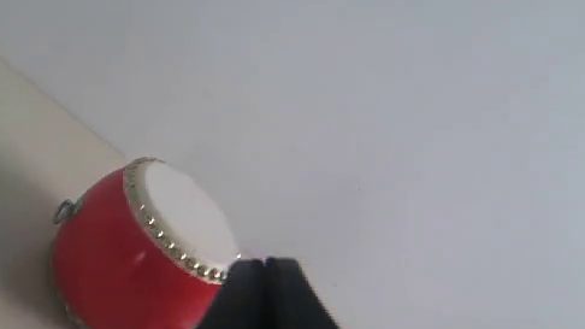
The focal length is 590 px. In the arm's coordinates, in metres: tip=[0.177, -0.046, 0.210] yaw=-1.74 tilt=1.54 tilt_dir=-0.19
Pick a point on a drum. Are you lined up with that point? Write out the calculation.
Drum: pixel (146, 250)
Spot straight below the gripper: below the image
Gap right in the image: about 0.057 m
Gap up in the image: about 0.252 m
Image right, in the arm's axes = (cos(yaw), sin(yaw)) = (cos(-1.74), sin(-1.74)) = (-0.168, -0.986)
Image up, in the arm's axes = (-sin(yaw), cos(yaw)) = (0.986, -0.168)
Move = gap right * image right + gap up * image up = 0.057 * (-0.168, -0.986) + 0.252 * (0.986, -0.168) = (0.239, -0.099) m
New position = tip + move = (0.177, -0.046) + (0.239, -0.099) = (0.416, -0.145) m
Length of the move = sqrt(0.239^2 + (-0.099)^2) = 0.259 m
Lined up (within 0.02 m)? 0.259 >= 0.02, so no
